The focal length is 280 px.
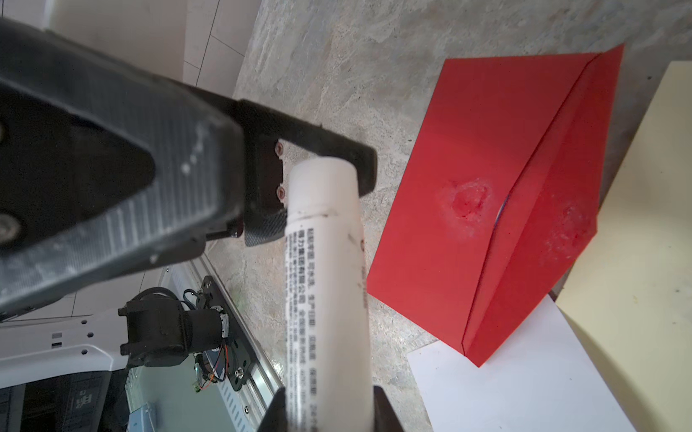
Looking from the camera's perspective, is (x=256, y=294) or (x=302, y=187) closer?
(x=302, y=187)

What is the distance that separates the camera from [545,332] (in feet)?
0.658

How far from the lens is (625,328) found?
0.592 ft

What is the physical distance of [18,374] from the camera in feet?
0.819

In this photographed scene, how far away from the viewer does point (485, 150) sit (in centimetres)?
24.6

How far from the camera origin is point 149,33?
10.4 cm

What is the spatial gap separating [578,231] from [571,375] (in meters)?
0.088

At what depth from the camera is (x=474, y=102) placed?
0.851 ft

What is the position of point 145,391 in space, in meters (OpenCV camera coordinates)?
(-0.518, 0.421, 0.646)

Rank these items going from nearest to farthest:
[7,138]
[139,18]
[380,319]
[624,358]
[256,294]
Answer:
[7,138], [139,18], [624,358], [380,319], [256,294]

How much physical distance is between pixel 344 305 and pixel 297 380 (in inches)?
0.86

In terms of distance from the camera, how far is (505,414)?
0.207 m

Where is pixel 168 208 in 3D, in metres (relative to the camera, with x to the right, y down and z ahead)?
(-0.032, -0.001, 0.049)

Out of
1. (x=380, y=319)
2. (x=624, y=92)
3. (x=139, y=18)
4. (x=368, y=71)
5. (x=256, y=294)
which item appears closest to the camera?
(x=139, y=18)

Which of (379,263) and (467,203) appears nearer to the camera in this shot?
(467,203)

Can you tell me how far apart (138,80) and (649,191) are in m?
0.256

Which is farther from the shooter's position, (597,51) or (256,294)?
(256,294)

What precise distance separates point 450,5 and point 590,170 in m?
0.196

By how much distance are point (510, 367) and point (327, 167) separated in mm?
213

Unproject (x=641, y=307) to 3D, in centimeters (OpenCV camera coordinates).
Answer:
(17.4, 5.1, 17.9)

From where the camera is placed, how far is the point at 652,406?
16.8 centimetres

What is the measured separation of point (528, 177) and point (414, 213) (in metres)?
0.090

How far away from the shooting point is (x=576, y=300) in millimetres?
197
